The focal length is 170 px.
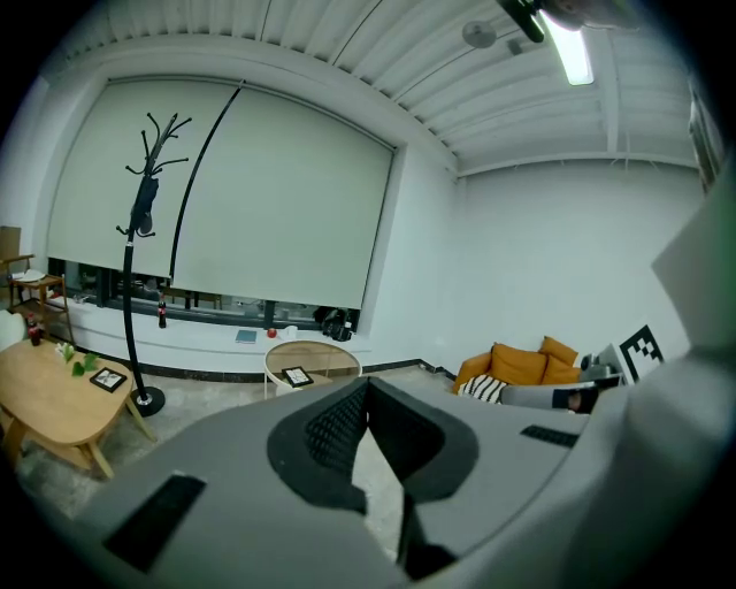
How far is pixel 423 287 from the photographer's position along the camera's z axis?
200.5 centimetres

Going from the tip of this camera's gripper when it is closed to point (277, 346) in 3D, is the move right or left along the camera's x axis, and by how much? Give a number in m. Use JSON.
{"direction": "left", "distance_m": 0.623}

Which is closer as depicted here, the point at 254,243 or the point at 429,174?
the point at 254,243

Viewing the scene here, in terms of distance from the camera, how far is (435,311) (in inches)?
87.32

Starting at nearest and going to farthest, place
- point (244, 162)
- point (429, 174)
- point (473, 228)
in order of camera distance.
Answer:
point (244, 162), point (429, 174), point (473, 228)

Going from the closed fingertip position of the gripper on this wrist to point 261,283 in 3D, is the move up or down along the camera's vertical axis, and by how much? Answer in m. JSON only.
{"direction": "up", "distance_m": 0.143}

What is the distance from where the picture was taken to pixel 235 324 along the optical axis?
1.300 metres

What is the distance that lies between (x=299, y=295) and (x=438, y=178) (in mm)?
2111

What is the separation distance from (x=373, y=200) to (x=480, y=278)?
151.0 centimetres

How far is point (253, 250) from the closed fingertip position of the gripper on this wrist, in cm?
148.0

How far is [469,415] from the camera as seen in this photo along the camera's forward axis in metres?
0.058

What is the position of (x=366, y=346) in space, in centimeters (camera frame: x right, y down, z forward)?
(-2.2, 53.1, 172.1)

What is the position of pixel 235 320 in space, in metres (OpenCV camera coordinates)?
(-1.164, 0.226, 1.301)

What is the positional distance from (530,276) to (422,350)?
156.9cm

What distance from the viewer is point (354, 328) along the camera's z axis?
1.911 meters

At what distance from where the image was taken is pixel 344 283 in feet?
5.524

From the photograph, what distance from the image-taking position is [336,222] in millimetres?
1519

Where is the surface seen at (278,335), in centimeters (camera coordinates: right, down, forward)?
(-72.7, 33.2, 130.7)

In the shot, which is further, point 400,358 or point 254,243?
point 400,358

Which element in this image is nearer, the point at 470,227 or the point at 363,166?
the point at 363,166

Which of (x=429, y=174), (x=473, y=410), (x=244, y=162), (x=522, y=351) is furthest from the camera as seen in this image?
(x=429, y=174)

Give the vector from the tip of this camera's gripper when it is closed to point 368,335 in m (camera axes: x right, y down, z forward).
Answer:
(-0.007, 0.359, 1.617)

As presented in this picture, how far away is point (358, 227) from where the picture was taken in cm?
164.3

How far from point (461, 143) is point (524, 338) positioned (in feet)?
7.829

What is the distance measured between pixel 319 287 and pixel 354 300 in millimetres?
406

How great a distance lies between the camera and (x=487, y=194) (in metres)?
1.791

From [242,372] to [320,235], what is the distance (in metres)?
1.319
